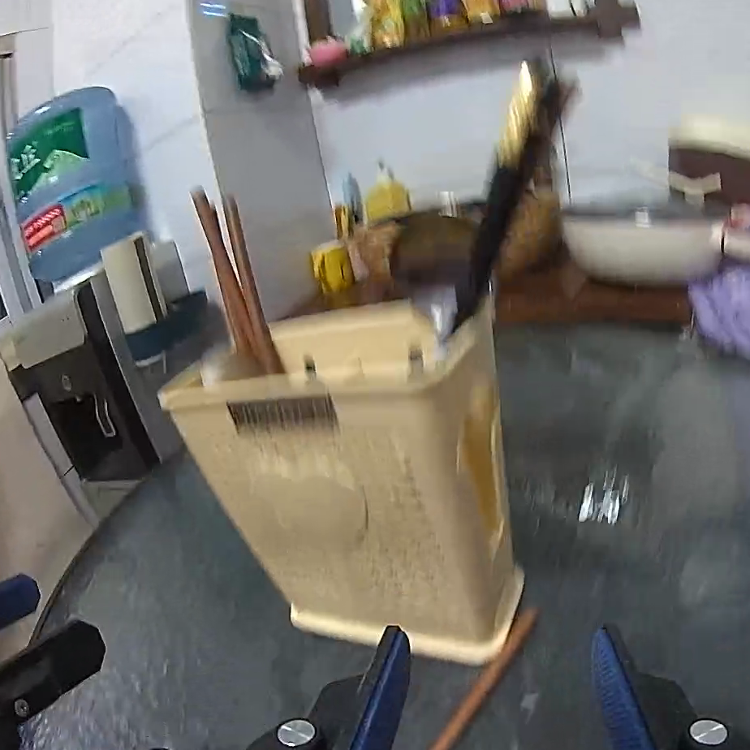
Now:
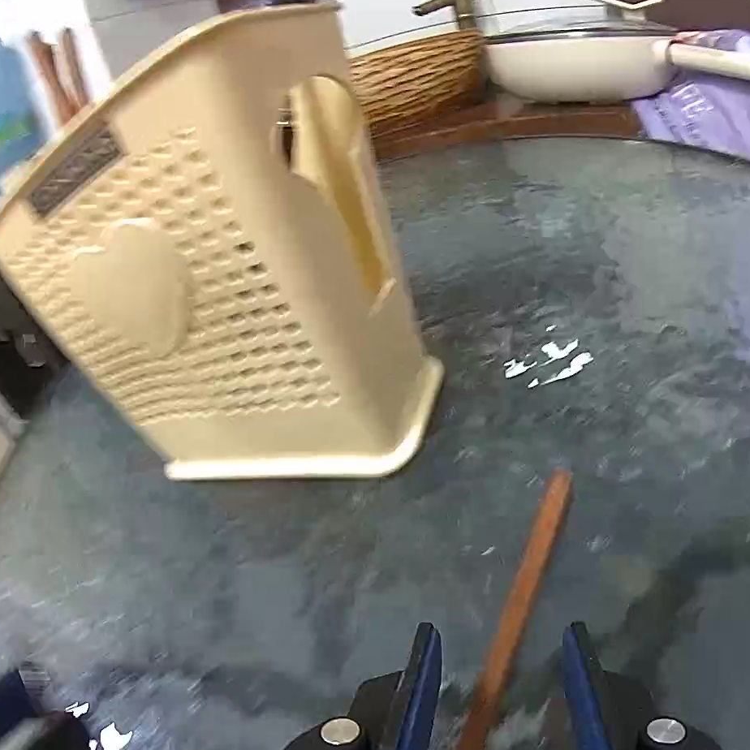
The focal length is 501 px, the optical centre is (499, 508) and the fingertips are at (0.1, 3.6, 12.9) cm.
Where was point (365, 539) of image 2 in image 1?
[453, 710]
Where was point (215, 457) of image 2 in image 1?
[337, 617]
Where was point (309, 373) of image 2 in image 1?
[441, 587]
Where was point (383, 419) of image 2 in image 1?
[487, 622]
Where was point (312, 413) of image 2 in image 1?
[434, 611]
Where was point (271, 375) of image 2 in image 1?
[409, 581]
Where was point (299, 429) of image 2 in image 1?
[419, 619]
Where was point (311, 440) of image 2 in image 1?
[426, 627]
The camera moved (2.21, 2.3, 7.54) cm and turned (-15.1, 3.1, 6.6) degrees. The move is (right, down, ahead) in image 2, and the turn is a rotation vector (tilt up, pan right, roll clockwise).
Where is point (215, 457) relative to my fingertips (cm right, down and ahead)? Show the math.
Match in image 1: (337, 617)
Lens distortion: too large to triangulate
Estimated depth ≈ 18.9 cm
Right of the camera ≈ -12.1 cm
Down from the camera ≈ -2.2 cm
Offset = (right, down, depth) - fingertips = (-12.1, -2.2, 18.9) - (0.1, 3.6, 12.9) = (-12.2, -5.8, 6.0) cm
Between the fingers? no
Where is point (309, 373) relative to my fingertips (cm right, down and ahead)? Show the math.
Match in image 1: (441, 587)
Lens distortion: too large to triangulate
Estimated depth ≈ 14.2 cm
Right of the camera ≈ -5.8 cm
Down from the camera ≈ -4.1 cm
Offset = (right, down, depth) - fingertips = (-5.8, -4.1, 14.2) - (0.1, 3.6, 12.9) = (-5.9, -7.7, 1.3) cm
Between the fingers? no
